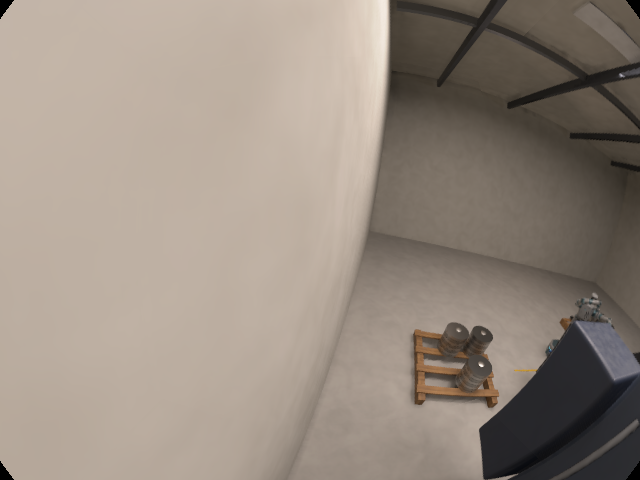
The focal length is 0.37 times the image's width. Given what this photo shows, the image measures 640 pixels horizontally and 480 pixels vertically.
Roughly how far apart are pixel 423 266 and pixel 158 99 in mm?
6430

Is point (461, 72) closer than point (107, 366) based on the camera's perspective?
No

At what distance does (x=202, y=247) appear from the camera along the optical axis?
7.94 inches

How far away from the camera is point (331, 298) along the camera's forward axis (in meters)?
1.243

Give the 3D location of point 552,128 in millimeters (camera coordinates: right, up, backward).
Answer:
(8127, 3897, -4586)

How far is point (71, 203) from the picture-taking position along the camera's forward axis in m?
0.074

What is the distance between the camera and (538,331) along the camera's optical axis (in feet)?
10.690

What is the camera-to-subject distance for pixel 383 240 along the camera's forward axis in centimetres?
725.3

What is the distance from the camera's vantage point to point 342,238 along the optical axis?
1.173m

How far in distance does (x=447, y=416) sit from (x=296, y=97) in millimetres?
3356

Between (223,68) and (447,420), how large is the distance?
3391mm

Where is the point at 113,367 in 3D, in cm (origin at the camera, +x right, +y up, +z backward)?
(-15.0, -9.3, -10.5)

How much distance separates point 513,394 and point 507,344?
1.216m

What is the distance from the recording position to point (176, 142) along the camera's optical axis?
0.142m

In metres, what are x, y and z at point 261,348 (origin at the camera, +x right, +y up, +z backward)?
(-0.107, -0.199, -0.389)

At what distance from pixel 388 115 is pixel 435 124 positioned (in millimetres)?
1524

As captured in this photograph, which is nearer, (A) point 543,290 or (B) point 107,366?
(B) point 107,366

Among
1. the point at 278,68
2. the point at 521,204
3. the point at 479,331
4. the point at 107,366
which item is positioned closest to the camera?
the point at 107,366

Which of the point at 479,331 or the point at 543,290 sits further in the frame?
the point at 543,290

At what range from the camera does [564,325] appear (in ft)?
10.416

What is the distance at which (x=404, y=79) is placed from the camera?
5.822m

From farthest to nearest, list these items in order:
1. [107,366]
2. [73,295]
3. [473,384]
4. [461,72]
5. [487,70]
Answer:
1. [461,72]
2. [487,70]
3. [473,384]
4. [107,366]
5. [73,295]

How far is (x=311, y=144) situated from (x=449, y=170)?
7.592 m
